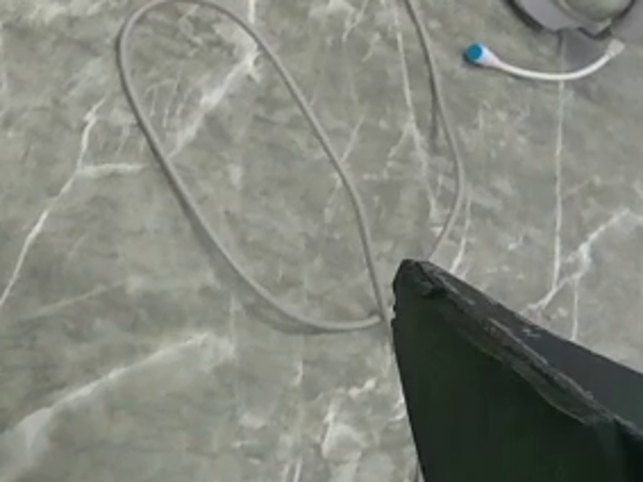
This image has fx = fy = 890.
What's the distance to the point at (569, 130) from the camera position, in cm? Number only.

60.0

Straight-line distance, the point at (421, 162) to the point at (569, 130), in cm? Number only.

17.1

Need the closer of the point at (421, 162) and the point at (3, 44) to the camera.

point at (3, 44)

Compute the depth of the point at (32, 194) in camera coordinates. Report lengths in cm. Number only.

29.6

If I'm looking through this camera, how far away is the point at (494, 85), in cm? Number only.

54.8

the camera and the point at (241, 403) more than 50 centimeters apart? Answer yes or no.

no

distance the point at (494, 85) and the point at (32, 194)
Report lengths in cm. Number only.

33.1

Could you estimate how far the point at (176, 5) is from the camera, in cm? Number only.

37.2

